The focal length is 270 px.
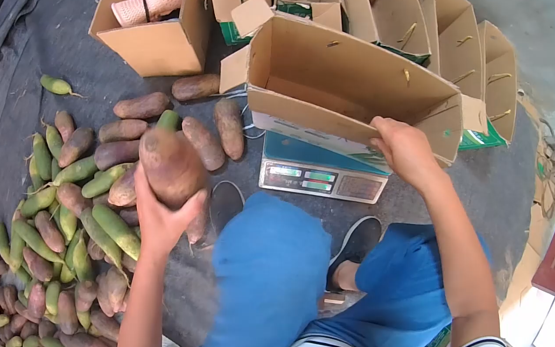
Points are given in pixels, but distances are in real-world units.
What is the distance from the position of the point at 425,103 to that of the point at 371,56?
0.166 m

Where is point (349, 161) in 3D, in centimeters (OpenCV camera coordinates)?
(17.6, -3.0, 64.0)

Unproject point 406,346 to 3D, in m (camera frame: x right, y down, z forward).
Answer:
(0.237, 0.284, 0.353)

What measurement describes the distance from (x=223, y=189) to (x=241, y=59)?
40.1 cm

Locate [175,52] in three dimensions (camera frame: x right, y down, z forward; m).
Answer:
(-0.240, -0.310, 0.590)

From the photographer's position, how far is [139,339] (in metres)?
0.281

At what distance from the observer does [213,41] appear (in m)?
0.745

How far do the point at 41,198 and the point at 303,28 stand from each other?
2.845 ft

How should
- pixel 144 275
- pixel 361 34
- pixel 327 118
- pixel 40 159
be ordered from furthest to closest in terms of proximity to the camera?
pixel 40 159, pixel 361 34, pixel 327 118, pixel 144 275

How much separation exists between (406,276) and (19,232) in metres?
1.072

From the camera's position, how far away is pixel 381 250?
0.529 metres

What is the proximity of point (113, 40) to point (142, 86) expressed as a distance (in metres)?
0.229

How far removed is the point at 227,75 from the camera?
0.403 metres

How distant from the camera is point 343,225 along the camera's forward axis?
743 mm

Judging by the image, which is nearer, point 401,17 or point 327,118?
point 327,118

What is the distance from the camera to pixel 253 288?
0.252 metres

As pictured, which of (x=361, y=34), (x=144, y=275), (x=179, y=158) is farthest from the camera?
(x=361, y=34)

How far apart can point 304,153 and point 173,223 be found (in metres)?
0.390

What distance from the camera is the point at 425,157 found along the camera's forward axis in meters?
0.324

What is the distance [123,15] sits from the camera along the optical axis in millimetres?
451

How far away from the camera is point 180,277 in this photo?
698 millimetres

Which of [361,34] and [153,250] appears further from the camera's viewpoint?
[361,34]
